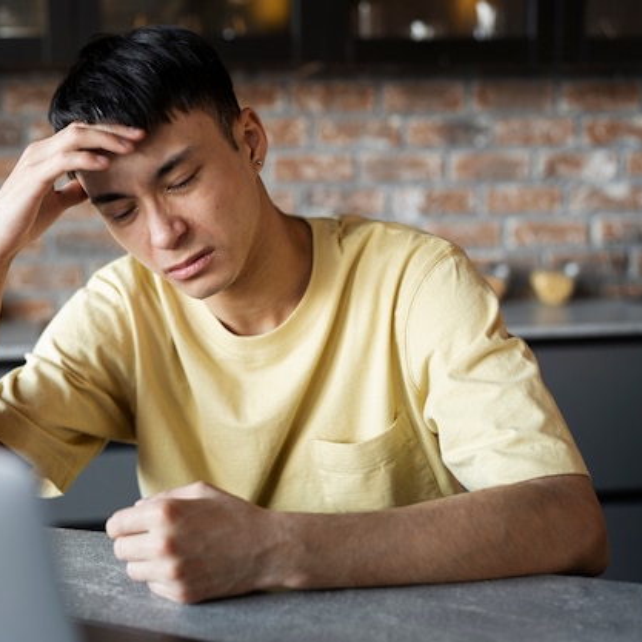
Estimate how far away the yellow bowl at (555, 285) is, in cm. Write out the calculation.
Endpoints: (530, 284), (574, 284)
Real span ≈ 11.3 cm
Apparent span = 574 - 530 = 44 px
Focal length ≈ 1060 px
Distance from the camera = focal length × real span / apparent span = 1060 × 11.3 / 44 = 272.2 cm
